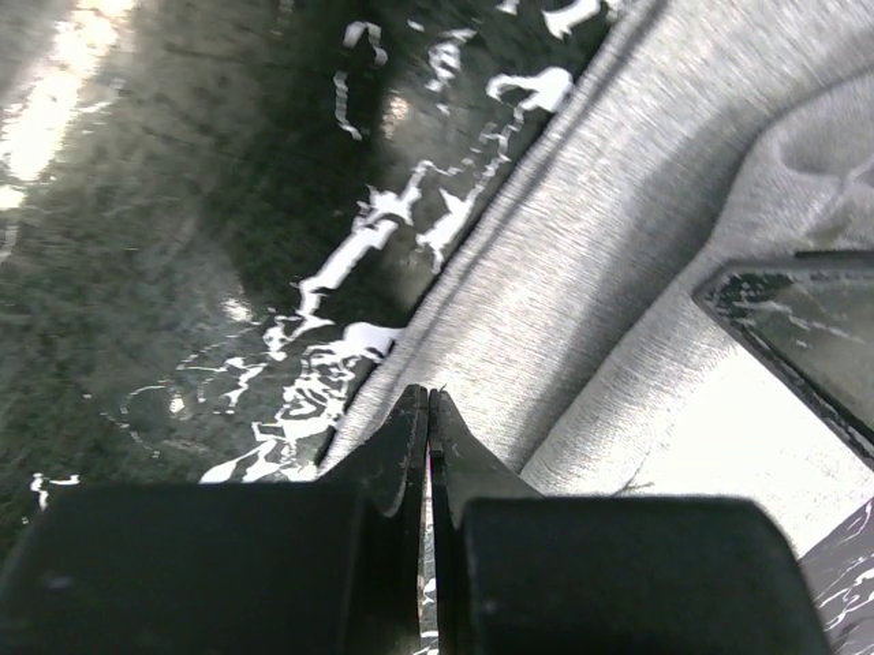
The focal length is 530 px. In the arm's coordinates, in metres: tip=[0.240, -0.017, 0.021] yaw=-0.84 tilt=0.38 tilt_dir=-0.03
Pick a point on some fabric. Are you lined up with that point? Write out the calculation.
Fabric: pixel (611, 205)
Going straight down, the gripper lands at: (428, 391)
Error right in the picture ≈ 0.054 m
Error up in the picture ≈ 0.048 m
Picture right, in the arm's axes = (cos(yaw), sin(yaw)) = (cos(-0.84), sin(-0.84)) = (0.667, -0.745)
Picture up, in the arm's axes = (-sin(yaw), cos(yaw)) = (0.745, 0.667)
Move = error right * picture right + error up * picture up = 0.054 * (0.667, -0.745) + 0.048 * (0.745, 0.667) = (0.072, -0.008) m
New position = tip + move = (0.240, -0.017) + (0.072, -0.008) = (0.312, -0.025) m
Length of the move = sqrt(0.072^2 + (-0.008)^2) = 0.072 m
Lined up (within 0.02 m)? 0.072 >= 0.02, so no
